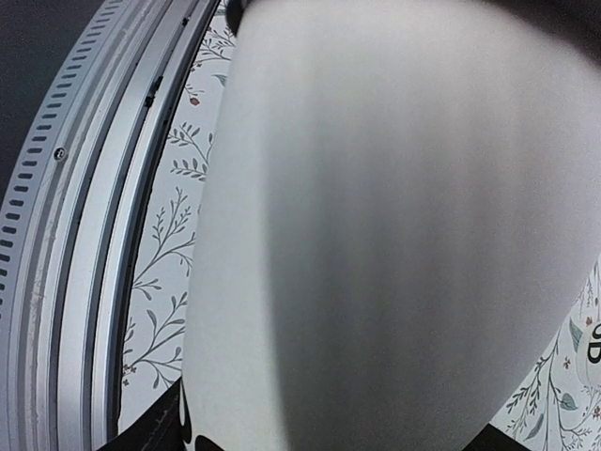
The z-distance from the camera to the surface at column 75, row 207 is 19 cm.
From the viewpoint of this photo, the surface at column 103, row 314 is 17 cm away.
Of the surface at column 92, row 36 and the surface at column 173, row 200, the one nearer the lens is the surface at column 173, row 200.
The distance between the camera and the surface at column 157, row 141 comes out to 21 cm.
The Euclidean distance from the surface at column 65, row 44 to the surface at column 157, row 141 measures 18 cm.
The camera depth at the surface at column 65, row 44 is 23 cm.
The range from the camera to the surface at column 51, row 157 is 19 cm.
As the crow flies, the surface at column 103, row 314 to the surface at column 51, row 157 is 13 cm.
